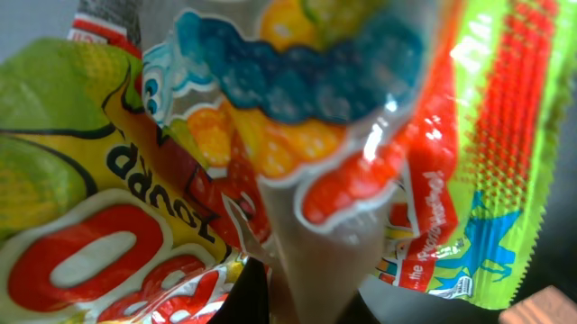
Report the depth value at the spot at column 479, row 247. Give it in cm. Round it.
10
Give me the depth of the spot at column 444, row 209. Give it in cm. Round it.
10
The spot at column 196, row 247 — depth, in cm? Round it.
11
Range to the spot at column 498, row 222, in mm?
95
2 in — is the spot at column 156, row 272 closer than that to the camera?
no
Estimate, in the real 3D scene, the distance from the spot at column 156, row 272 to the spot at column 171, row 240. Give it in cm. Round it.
1
